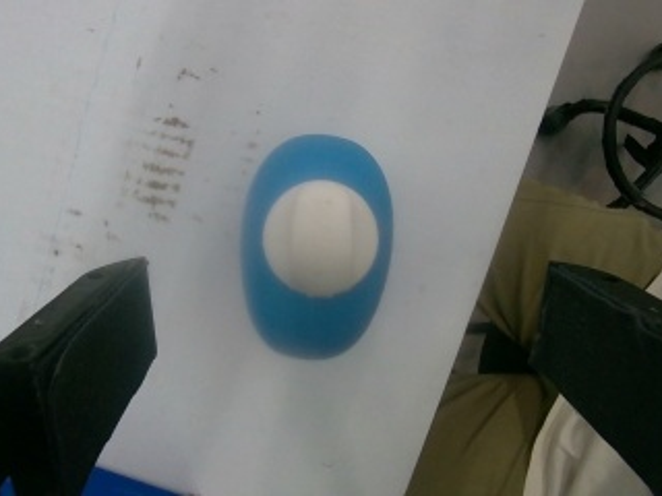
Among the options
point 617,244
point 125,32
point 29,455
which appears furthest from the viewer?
point 617,244

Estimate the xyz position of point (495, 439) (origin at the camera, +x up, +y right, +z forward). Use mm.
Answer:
(-195, 166, 468)

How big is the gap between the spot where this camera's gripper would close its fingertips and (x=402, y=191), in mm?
214

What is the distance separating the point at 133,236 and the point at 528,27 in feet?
1.009

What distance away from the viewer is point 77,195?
301 millimetres

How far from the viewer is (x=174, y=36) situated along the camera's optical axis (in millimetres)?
298

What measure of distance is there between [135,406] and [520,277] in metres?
0.374

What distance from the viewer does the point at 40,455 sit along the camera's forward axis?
0.060m

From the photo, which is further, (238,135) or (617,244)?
(617,244)

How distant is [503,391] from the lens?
50.9 centimetres

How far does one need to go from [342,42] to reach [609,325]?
10.88 inches

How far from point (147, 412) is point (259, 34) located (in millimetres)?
279

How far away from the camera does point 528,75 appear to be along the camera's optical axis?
1.039 feet

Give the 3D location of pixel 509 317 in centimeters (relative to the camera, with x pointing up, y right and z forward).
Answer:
(-7.6, 19.4, 50.5)

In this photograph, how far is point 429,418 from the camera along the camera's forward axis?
0.331 meters

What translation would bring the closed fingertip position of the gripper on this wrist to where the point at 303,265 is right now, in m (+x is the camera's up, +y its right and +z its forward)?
(0.003, -0.009, 0.011)

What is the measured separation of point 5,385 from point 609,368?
0.309 feet

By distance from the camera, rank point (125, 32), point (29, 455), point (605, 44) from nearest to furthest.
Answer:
point (29, 455) → point (125, 32) → point (605, 44)

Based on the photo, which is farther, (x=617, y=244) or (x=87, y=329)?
(x=617, y=244)

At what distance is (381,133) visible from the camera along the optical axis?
313 millimetres

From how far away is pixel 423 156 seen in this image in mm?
316

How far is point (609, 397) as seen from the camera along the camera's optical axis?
80 millimetres

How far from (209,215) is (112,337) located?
238 mm

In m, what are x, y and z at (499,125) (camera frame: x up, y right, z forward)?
(0.085, 0.115, 0.318)

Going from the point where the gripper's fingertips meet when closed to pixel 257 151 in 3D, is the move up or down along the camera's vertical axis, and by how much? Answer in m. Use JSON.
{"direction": "up", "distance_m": 0.074}

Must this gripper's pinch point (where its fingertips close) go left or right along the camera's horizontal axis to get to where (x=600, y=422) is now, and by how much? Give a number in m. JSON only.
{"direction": "right", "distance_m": 0.046}

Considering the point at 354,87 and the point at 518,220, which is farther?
the point at 518,220
